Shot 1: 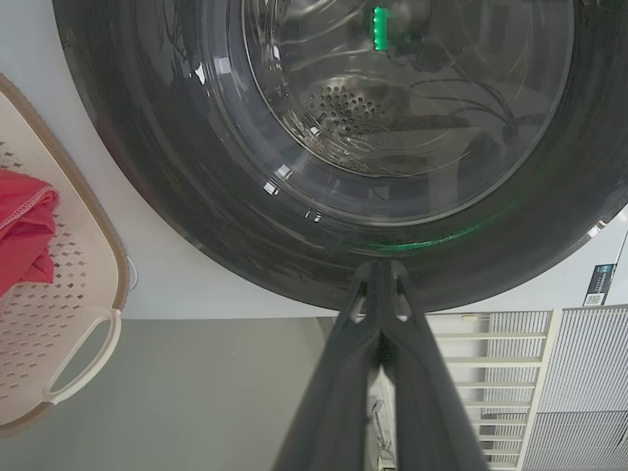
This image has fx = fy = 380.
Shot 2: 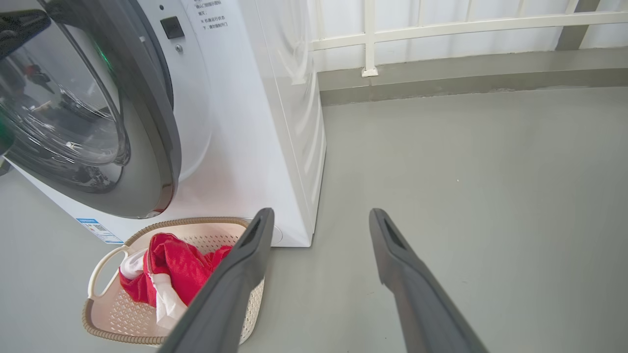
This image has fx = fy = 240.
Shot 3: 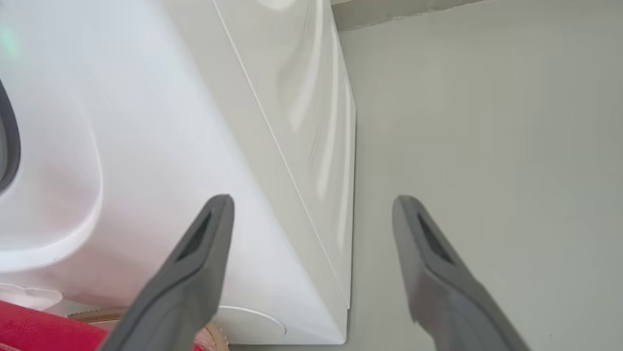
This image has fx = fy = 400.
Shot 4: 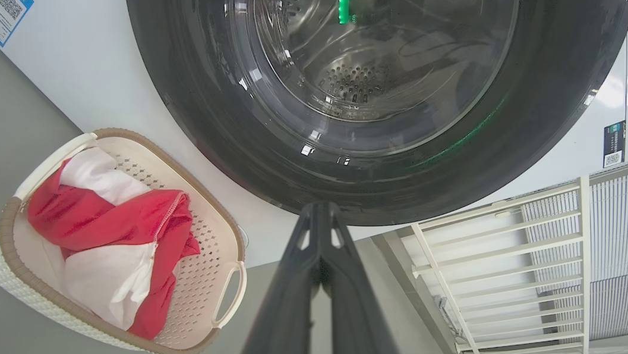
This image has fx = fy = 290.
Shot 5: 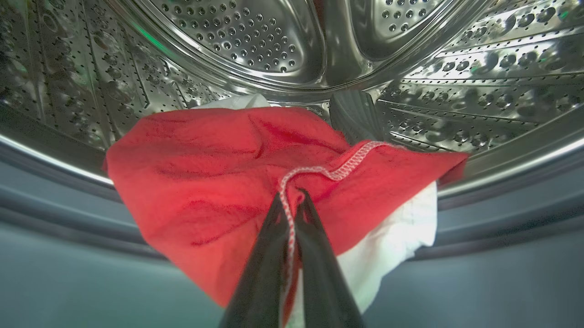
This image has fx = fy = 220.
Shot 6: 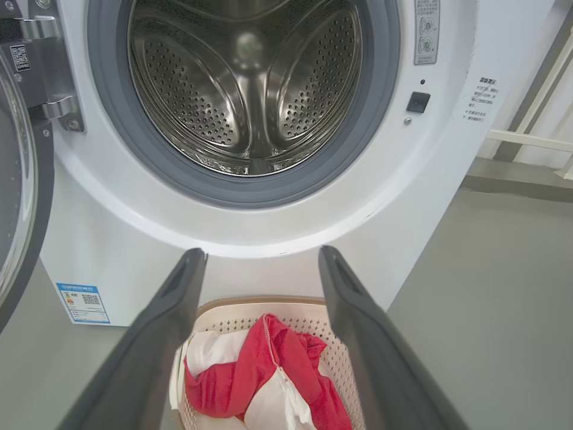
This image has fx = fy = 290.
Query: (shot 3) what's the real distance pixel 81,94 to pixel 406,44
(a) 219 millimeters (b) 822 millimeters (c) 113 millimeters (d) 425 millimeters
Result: b
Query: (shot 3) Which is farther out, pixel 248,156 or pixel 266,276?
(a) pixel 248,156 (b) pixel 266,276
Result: b
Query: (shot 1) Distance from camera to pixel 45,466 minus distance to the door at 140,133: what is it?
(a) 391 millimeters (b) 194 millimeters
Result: b
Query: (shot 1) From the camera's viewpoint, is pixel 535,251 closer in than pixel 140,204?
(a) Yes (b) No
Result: a
